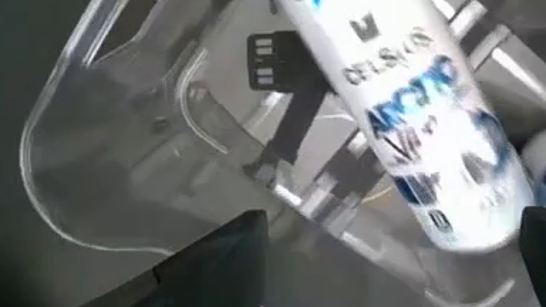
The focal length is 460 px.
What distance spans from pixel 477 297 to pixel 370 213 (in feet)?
0.29

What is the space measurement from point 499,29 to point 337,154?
10.9 cm

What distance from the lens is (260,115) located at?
9.95 inches

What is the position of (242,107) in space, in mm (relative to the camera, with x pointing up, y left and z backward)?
(25, 15, -253)

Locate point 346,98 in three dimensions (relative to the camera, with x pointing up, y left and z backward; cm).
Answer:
(2.4, -3.2, -19.7)

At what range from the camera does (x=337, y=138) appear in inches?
9.89

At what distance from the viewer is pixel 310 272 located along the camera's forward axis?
27.7cm

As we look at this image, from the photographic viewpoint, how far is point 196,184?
269mm

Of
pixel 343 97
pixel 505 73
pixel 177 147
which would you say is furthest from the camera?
pixel 177 147

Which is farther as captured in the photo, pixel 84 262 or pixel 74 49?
pixel 84 262

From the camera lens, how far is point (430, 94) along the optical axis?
0.18 meters

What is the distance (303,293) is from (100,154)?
14.1cm

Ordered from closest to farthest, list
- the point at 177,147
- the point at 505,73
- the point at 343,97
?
1. the point at 343,97
2. the point at 505,73
3. the point at 177,147

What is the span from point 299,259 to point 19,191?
0.16m

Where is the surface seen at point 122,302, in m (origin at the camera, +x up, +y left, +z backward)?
(-0.020, 0.020, -0.066)

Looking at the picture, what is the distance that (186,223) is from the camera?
276 mm

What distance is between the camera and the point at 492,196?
0.631 feet

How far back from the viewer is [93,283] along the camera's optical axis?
294 millimetres

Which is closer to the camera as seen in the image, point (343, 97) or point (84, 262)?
point (343, 97)

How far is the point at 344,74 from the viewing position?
0.613 ft

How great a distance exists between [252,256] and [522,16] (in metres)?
0.21

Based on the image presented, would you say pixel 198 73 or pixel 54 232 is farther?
pixel 54 232

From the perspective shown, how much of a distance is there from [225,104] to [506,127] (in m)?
0.15
